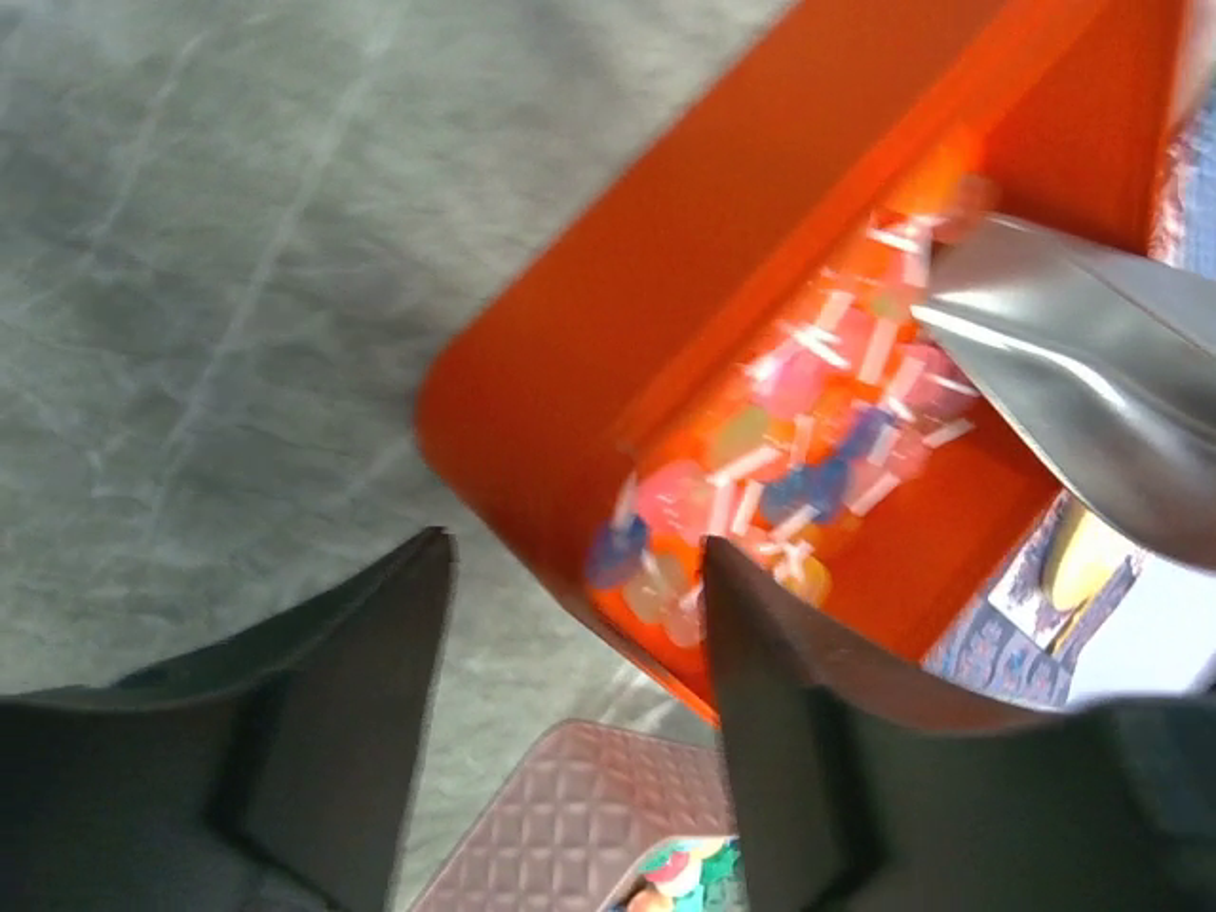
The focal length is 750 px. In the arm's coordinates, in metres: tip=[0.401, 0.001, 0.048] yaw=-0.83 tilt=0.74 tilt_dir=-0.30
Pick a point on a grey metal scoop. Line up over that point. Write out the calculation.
Grey metal scoop: at (1087, 341)
Where the gripper would land: (484, 472)
Offset right in the picture: about 0.156 m
Offset up in the picture: about 0.018 m
Picture right, in the arm's axes = (cos(yaw), sin(yaw)) = (cos(-0.83), sin(-0.83)) = (0.675, -0.738)
Picture up, in the arm's axes = (-sin(yaw), cos(yaw)) = (0.738, 0.675)
Move = offset right * picture right + offset up * picture up = 0.156 * (0.675, -0.738) + 0.018 * (0.738, 0.675) = (0.119, -0.103) m
Goal = tip + move = (0.401, 0.001) + (0.119, -0.103) = (0.520, -0.102) m
Length of the move = sqrt(0.119^2 + (-0.103)^2) = 0.157 m
Lined up before the move (within 0.02 m)? 0.157 >= 0.02, so no
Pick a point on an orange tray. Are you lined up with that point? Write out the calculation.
Orange tray: at (846, 113)
Where the gripper would land: (484, 472)
Offset right in the picture: about 0.055 m
Offset up in the picture: about 0.078 m
Picture right, in the arm's axes = (cos(yaw), sin(yaw)) = (cos(-0.83), sin(-0.83)) = (0.675, -0.738)
Picture up, in the arm's axes = (-sin(yaw), cos(yaw)) = (0.738, 0.675)
Move = offset right * picture right + offset up * picture up = 0.055 * (0.675, -0.738) + 0.078 * (0.738, 0.675) = (0.095, 0.012) m
Goal = tip + move = (0.401, 0.001) + (0.095, 0.012) = (0.496, 0.013) m
Length of the move = sqrt(0.095^2 + 0.012^2) = 0.096 m
Lined up (within 0.02 m)? 0.096 >= 0.02, so no
